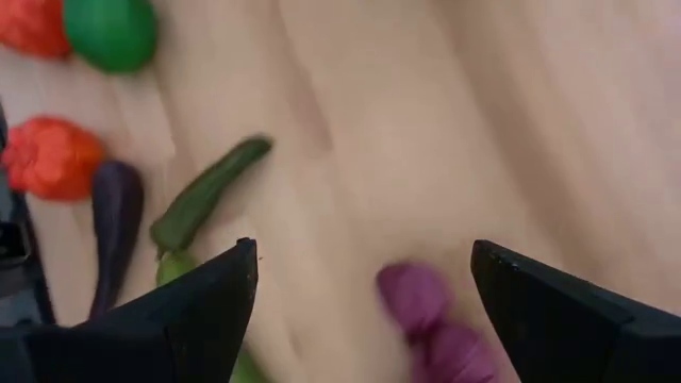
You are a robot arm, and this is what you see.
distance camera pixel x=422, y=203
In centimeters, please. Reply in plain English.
From where the picture was taken, pixel x=422, y=203 is about 25.9 cm away.
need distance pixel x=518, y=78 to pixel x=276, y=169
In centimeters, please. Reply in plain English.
The distance of pixel x=518, y=78 from pixel x=276, y=169 is about 19.8 cm.
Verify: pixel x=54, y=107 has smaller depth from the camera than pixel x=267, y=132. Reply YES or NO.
NO.
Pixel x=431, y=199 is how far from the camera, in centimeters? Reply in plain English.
From where the picture was taken, pixel x=431, y=199 is about 25.8 cm away.
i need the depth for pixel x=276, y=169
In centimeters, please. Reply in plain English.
The depth at pixel x=276, y=169 is 29.2 cm.
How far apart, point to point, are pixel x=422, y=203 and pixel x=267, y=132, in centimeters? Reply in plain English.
The distance separating pixel x=422, y=203 and pixel x=267, y=132 is roughly 14.2 cm.
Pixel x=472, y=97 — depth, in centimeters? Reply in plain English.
Pixel x=472, y=97 has a depth from the camera of 25.3 cm.
